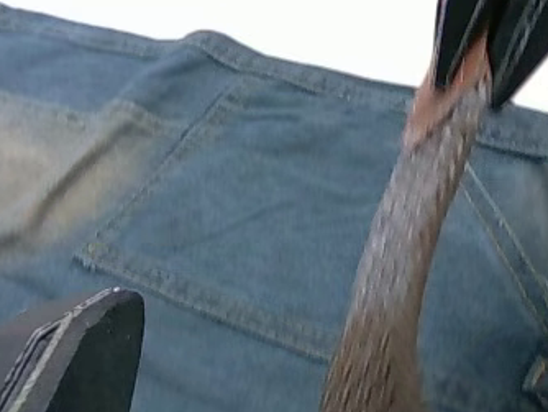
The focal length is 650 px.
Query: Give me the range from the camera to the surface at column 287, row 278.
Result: 261 millimetres
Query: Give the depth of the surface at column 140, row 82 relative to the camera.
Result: 399 millimetres
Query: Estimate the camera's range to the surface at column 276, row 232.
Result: 283 millimetres
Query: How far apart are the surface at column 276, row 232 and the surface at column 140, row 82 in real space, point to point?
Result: 164 millimetres
